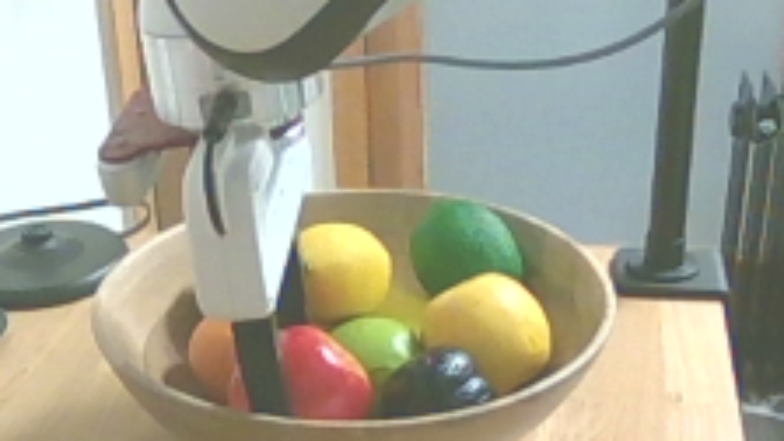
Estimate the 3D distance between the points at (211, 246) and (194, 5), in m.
0.135
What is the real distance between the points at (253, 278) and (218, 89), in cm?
9.4
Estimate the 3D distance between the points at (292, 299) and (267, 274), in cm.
15.8
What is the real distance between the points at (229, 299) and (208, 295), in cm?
1.0
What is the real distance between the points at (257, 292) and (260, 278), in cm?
0.7
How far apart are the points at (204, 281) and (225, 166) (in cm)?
5.5
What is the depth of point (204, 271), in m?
0.647
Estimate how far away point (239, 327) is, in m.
0.705
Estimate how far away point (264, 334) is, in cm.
70.6
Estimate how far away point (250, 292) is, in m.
0.648
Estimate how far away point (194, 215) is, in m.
0.637
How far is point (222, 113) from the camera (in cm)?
64.5
